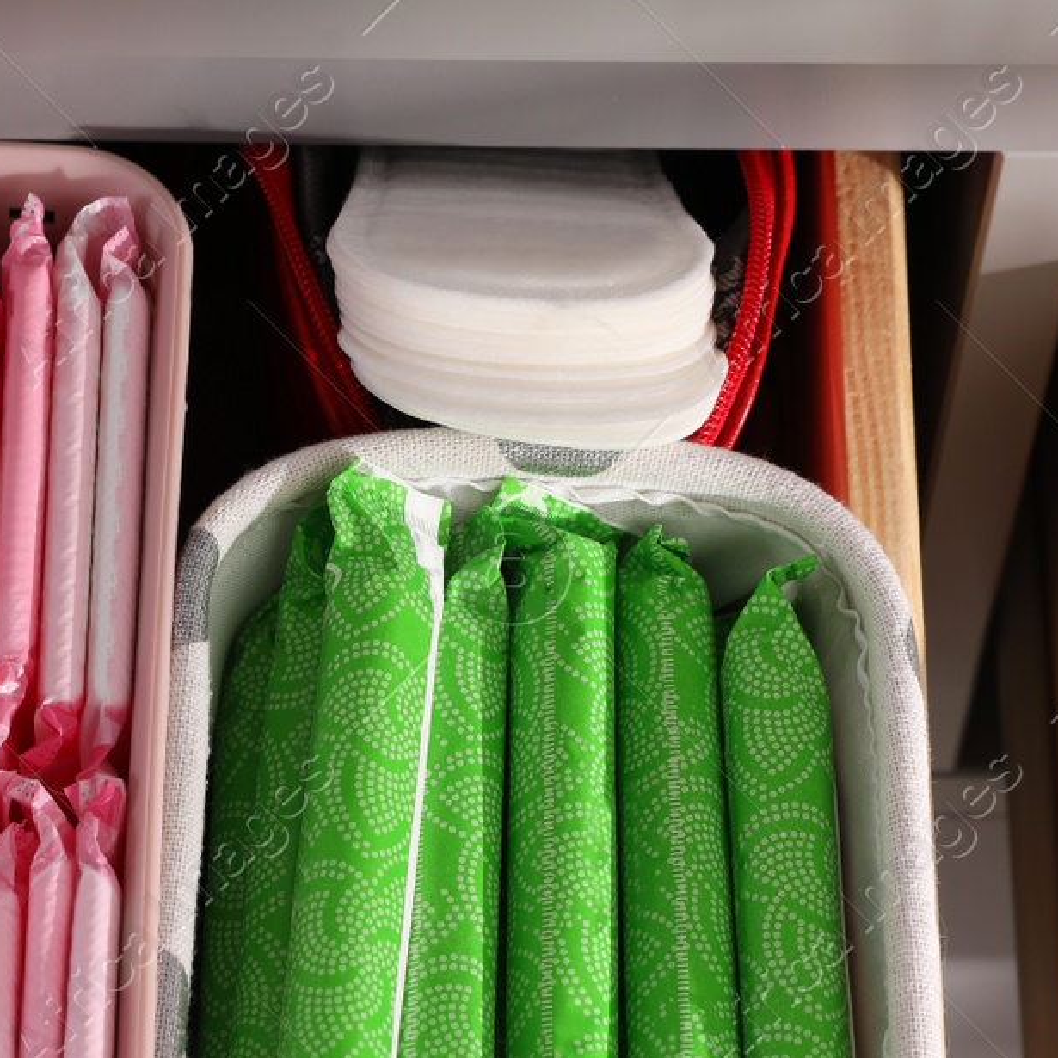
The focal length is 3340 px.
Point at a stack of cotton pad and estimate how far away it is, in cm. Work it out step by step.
Pixel: (529, 296)
Endpoints: (329, 241), (721, 353)
Apparent size = sqrt((721 - 329)^2 + (353 - 241)^2) = 408 px
Physical size ≈ 7.9 cm
Distance = focal length * physical size / apparent size = 3340 * 7.9 / 408 = 64.7 cm
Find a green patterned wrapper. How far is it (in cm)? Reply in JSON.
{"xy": [356, 904], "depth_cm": 60.4}
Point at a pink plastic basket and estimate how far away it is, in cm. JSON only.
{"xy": [143, 752], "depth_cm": 60.1}
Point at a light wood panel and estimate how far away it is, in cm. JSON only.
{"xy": [890, 508], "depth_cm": 65.0}
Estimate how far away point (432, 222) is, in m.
0.655
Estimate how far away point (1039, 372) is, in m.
0.702
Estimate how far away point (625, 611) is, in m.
0.654
